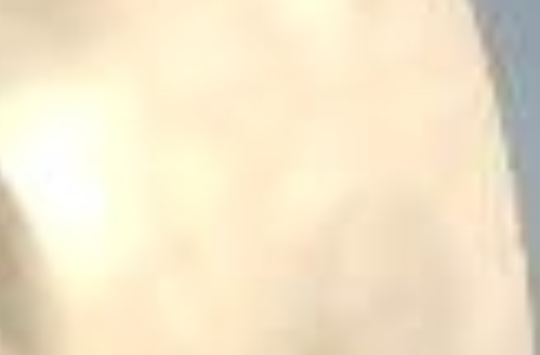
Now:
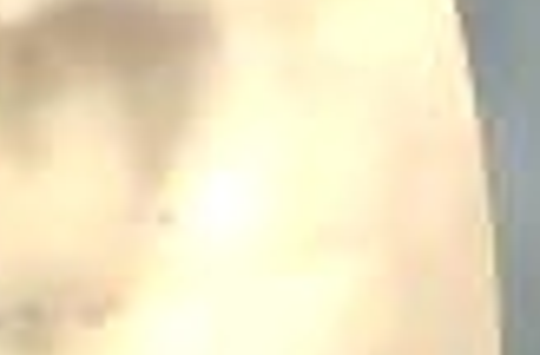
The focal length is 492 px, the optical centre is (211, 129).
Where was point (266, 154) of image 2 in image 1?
[206, 213]
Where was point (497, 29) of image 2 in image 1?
out of view
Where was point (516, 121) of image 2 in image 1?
hidden
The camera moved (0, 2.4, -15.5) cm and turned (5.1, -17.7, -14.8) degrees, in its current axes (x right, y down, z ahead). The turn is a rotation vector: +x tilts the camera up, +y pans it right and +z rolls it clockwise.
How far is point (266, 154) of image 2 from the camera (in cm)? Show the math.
Same point in image 1: (206, 213)
Lens distortion: small
Corrected for the turn = (206, 213) rotated by (-5.1, 17.7, 14.8) degrees = (333, 279)
Disparity in y = 279 - 154 = 125 px
Pixels from centre = 279 - 129 = 150 px
Depth = (focal length · move down - pixels from centre · move ahead) / disparity = (492 · 2.4 - 150 · (-15.5)) / 125 = (1180.8 - (-2325)) / 125 = 3505.8 / 125 = 28.0 cm
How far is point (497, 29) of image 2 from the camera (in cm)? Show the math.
Same point in image 1: out of view, so can't triangulate
Estimated depth ≈ 79.0 cm
